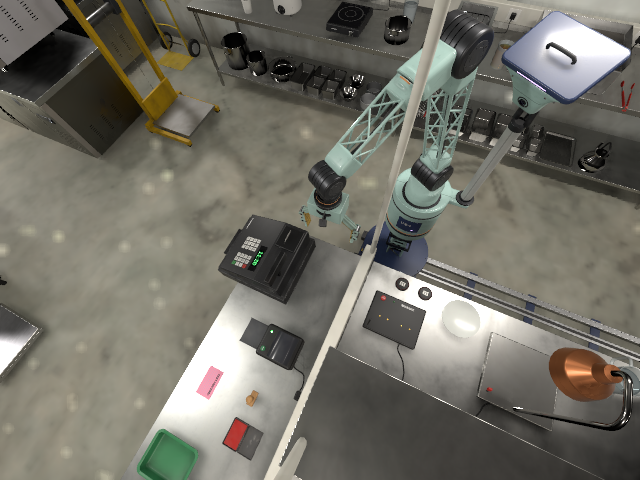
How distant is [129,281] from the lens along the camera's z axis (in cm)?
252.3

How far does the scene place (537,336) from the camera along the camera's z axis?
1.381 meters

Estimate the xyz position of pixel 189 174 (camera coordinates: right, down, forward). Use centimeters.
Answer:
(-133.1, -66.8, 297.7)

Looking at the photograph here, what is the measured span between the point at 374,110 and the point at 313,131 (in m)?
0.662

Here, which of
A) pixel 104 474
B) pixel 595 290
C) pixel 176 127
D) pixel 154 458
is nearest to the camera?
pixel 154 458

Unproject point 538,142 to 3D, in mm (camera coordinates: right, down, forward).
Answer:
(1954, -872, 2610)

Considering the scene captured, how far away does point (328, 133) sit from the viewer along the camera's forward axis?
3.107m

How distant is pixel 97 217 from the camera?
281.8 cm

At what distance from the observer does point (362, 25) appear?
7.799 ft

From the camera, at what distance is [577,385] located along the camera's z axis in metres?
0.919

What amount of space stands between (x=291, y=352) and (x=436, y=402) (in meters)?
0.728

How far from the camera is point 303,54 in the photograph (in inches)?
132.14

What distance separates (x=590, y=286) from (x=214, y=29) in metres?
4.711

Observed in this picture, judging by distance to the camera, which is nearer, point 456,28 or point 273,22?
point 456,28

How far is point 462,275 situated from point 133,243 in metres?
2.886

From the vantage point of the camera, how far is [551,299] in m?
2.270

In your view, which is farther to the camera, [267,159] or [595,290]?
[267,159]

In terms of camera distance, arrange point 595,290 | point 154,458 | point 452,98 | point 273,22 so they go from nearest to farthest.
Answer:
point 452,98
point 154,458
point 595,290
point 273,22

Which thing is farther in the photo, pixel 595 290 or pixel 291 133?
pixel 291 133

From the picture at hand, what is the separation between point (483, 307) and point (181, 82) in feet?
13.120

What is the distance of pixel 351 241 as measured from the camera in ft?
3.662

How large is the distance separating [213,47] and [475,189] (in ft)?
13.083

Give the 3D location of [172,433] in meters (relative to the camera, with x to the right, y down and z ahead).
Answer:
(-0.655, 0.859, 1.296)
